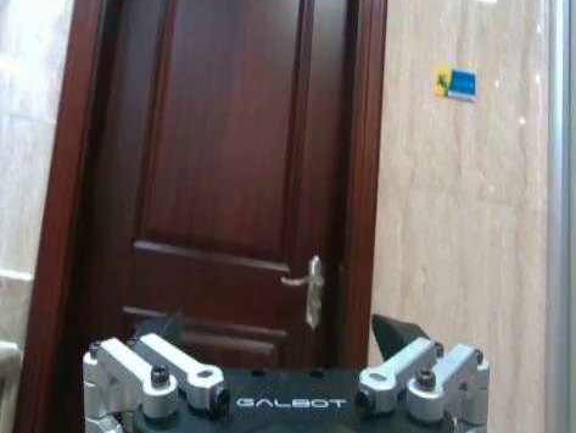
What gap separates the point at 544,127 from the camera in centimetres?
118.6

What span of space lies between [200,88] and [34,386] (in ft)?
2.292

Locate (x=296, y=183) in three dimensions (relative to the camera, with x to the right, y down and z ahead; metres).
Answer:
(0.023, -0.072, 1.146)

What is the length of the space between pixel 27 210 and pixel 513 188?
1.310 meters

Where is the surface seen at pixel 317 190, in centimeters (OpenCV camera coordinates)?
(8.3, -5.6, 115.5)

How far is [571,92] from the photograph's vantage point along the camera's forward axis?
1.184m

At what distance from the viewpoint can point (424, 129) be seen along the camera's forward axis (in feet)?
3.672

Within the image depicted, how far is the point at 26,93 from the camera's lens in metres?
0.977

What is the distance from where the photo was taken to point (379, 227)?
1.075 m

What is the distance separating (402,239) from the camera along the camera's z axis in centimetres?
108.5

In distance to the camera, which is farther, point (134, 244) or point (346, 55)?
point (346, 55)

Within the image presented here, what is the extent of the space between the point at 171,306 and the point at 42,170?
42.7cm

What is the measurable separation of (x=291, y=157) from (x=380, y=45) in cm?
33.8

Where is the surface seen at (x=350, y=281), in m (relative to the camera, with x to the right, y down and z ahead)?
(0.158, 0.124, 1.040)

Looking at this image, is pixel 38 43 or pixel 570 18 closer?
pixel 38 43

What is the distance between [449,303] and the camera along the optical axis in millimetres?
1096

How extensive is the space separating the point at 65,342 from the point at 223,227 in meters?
0.453

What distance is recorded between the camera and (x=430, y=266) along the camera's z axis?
43.07 inches

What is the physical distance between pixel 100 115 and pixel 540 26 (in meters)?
1.290

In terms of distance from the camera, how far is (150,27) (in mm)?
1095

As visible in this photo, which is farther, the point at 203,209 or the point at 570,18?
the point at 570,18
